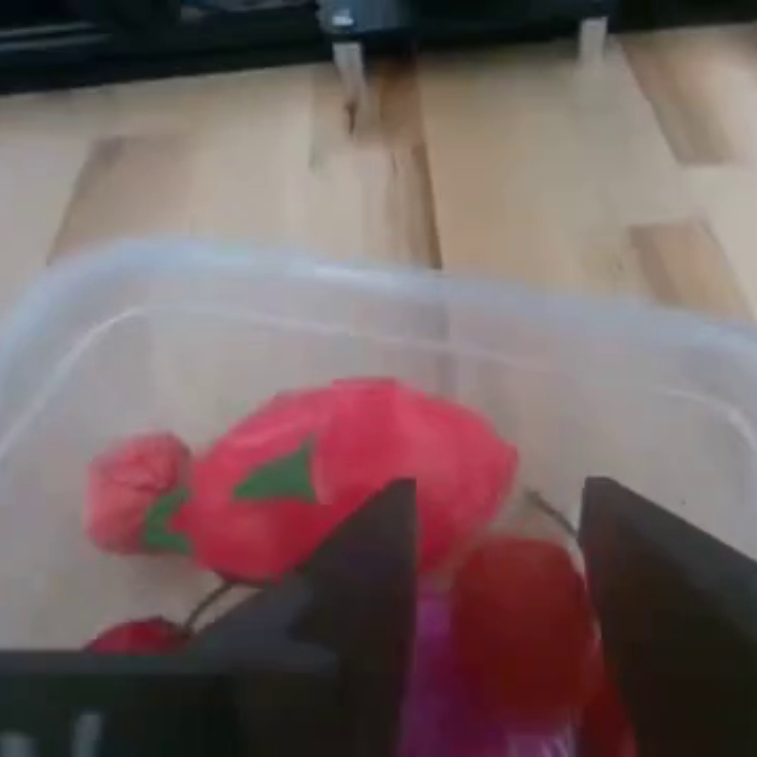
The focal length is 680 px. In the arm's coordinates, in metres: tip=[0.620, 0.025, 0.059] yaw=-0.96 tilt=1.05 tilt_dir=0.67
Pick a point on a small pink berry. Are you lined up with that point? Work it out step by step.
Small pink berry: at (137, 495)
Spot straight below the gripper: (511, 528)
Gap right in the image ≈ -0.085 m
Gap up in the image ≈ 0.024 m
Image right, in the arm's axes = (cos(yaw), sin(yaw)) = (cos(-0.96), sin(-0.96)) = (0.574, -0.819)
Image up, in the arm's axes = (-sin(yaw), cos(yaw)) = (0.819, 0.574)
Move = gap right * image right + gap up * image up = -0.085 * (0.574, -0.819) + 0.024 * (0.819, 0.574) = (-0.029, 0.083) m
Target = tip + move = (0.620, 0.025) + (-0.029, 0.083) = (0.591, 0.108) m
Distance to move = sqrt((-0.029)^2 + 0.083^2) = 0.088 m
Lined up (within 0.02 m)? 0.088 >= 0.02, so no
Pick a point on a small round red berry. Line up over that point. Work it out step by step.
Small round red berry: at (514, 600)
Spot straight below the gripper: (511, 528)
Gap right in the image ≈ -0.001 m
Gap up in the image ≈ -0.013 m
Image right, in the arm's axes = (cos(yaw), sin(yaw)) = (cos(-0.96), sin(-0.96)) = (0.574, -0.819)
Image up, in the arm's axes = (-sin(yaw), cos(yaw)) = (0.819, 0.574)
Move = gap right * image right + gap up * image up = -0.001 * (0.574, -0.819) + (-0.013) * (0.819, 0.574) = (-0.011, -0.007) m
Target = tip + move = (0.620, 0.025) + (-0.011, -0.007) = (0.609, 0.018) m
Distance to move = sqrt((-0.011)^2 + (-0.007)^2) = 0.013 m
Already lined up (within 0.02 m)? 0.013 < 0.02, so yes
